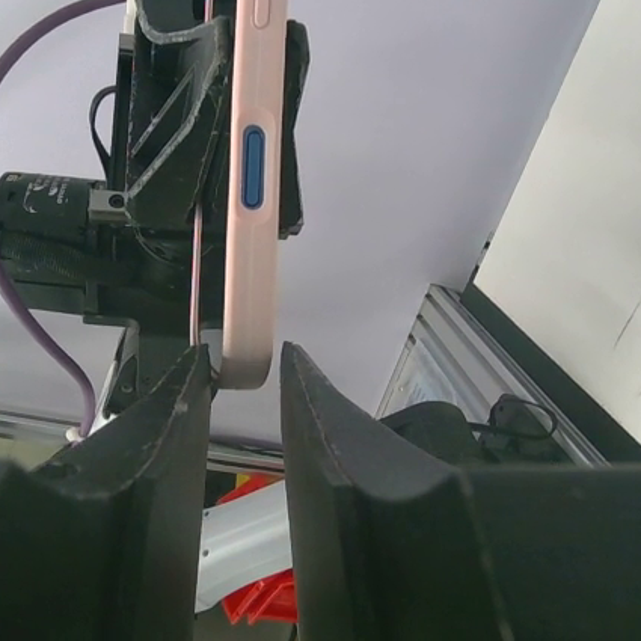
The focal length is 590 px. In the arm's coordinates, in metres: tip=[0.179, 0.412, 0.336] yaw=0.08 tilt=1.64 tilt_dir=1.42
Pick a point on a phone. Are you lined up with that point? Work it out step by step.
Phone: at (251, 305)
Where the gripper would land if it went straight down: right of the image
Gap right in the image ≈ 0.021 m (measured parallel to the ground, though from here the point appears left of the landing spot)
Gap up in the image ≈ -0.005 m
Image right, in the arm's axes = (cos(yaw), sin(yaw)) = (cos(0.08), sin(0.08)) = (0.997, 0.080)
Image up, in the arm's axes = (-sin(yaw), cos(yaw)) = (-0.080, 0.997)
Move = gap right · image right + gap up · image up = 0.021 · (0.997, 0.080) + (-0.005) · (-0.080, 0.997) = (0.021, -0.003) m
Goal = tip + move = (0.179, 0.412) + (0.021, -0.003) = (0.200, 0.409) m
Length of the move = √(0.021² + (-0.003)²) = 0.021 m
Lined up (within 0.02 m)? 0.021 ≥ 0.02, so no
